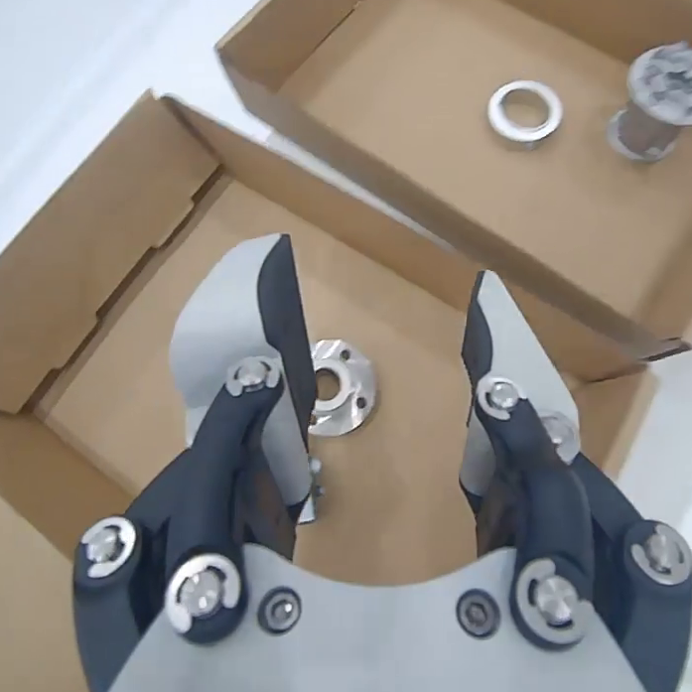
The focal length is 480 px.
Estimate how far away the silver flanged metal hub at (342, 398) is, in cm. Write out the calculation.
Physical size ~ 5.5 cm
Endpoints: (341, 436), (345, 342)
Apparent size = sqrt((345 - 341)**2 + (436 - 342)**2) = 94 px
Distance = focal length * physical size / apparent size = 480 * 5.5 / 94 = 28.1 cm
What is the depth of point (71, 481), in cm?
27.2
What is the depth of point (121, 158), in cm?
28.6
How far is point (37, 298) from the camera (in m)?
0.28
